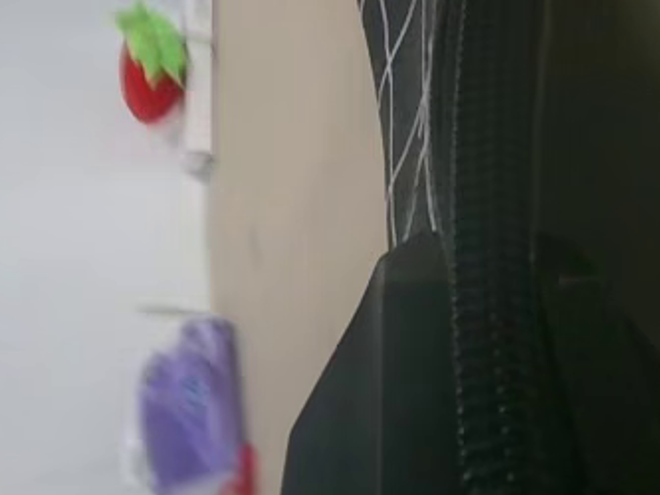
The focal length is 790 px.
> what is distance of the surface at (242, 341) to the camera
55.9 cm
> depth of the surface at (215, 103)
73.9 cm
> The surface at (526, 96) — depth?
7.1 cm
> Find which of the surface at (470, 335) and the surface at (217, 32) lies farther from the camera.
the surface at (217, 32)
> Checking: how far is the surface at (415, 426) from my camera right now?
6.2 cm
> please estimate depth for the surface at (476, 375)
6.3 cm
